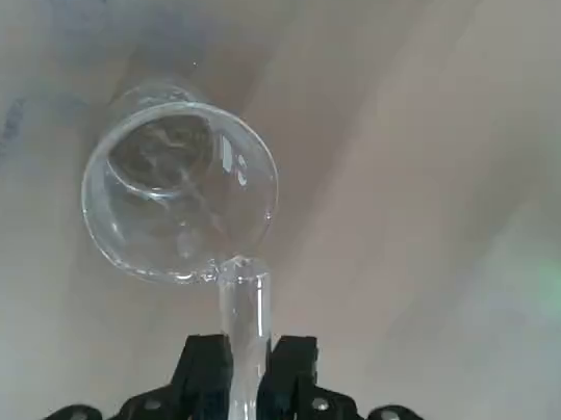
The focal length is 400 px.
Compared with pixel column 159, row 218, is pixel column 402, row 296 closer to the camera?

No

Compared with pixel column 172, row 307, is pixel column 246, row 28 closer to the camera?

Yes

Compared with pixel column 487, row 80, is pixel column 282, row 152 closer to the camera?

Yes

